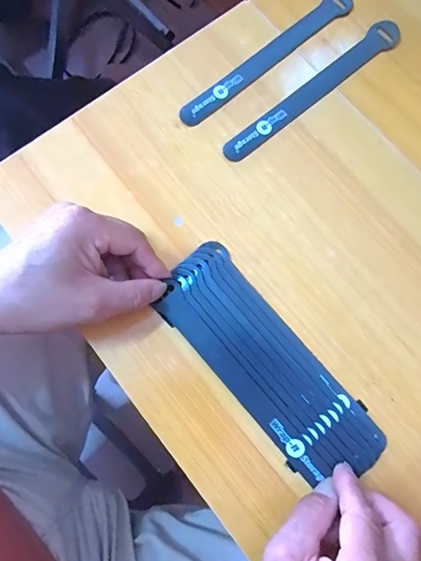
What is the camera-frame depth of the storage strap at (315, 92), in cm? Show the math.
Edge pixels: (223, 154), (397, 25)
Real size across the line of sight ≈ 19.1 cm
Size in the image = √((397 - 223)² + (154 - 25)²) = 217 px
Focal length ≈ 400 px
Depth = focal length × real size / size in the image = 400 × 19.1 / 217 = 35.2 cm
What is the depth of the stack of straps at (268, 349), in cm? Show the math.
Edge pixels: (178, 264), (362, 475)
Real size across the line of sight ≈ 21.0 cm
Size in the image = √((362 - 178)² + (475 - 264)²) = 280 px
Depth = focal length × real size / size in the image = 400 × 21.0 / 280 = 30.0 cm
